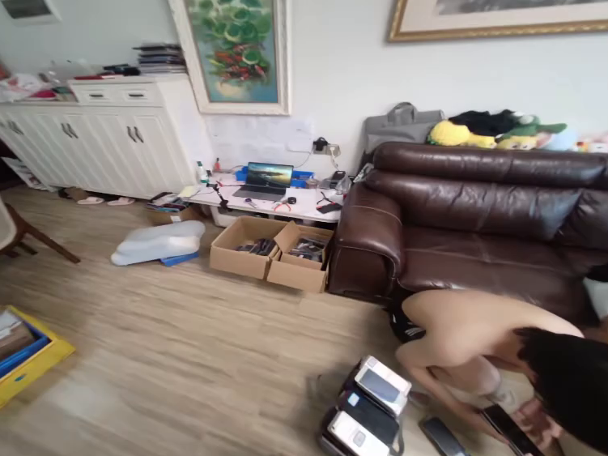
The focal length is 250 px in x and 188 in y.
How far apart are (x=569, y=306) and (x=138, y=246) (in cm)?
221.1

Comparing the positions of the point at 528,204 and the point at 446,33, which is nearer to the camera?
the point at 446,33

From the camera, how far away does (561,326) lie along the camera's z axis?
0.886 m

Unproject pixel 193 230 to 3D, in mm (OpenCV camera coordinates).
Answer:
(-774, 17, 1691)

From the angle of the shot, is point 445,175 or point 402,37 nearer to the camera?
point 402,37

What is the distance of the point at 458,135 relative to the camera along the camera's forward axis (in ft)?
4.641

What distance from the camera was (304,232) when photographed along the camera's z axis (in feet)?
5.490

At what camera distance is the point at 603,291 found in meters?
1.260

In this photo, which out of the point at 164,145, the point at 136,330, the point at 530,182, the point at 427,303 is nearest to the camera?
the point at 427,303

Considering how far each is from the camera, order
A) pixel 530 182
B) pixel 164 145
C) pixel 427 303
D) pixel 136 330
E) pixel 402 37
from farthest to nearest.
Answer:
1. pixel 164 145
2. pixel 530 182
3. pixel 136 330
4. pixel 402 37
5. pixel 427 303

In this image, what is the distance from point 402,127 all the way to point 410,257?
0.973 metres

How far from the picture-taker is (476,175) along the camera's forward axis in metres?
1.440

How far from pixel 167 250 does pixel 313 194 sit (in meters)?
1.049

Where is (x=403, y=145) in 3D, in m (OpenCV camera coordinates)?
(0.567, -0.637, 1.484)

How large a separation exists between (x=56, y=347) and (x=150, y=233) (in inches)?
32.90

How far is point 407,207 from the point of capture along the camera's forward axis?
1.581 m

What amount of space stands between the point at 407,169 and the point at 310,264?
2.978 feet

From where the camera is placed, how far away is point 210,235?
2054 mm

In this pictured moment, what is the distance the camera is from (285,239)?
1.519 metres

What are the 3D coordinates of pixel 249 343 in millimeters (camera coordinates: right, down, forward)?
(-280, 756, 1297)

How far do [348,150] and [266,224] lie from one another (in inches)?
34.19

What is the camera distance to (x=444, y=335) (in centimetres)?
89.6

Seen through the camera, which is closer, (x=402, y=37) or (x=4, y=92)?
(x=402, y=37)
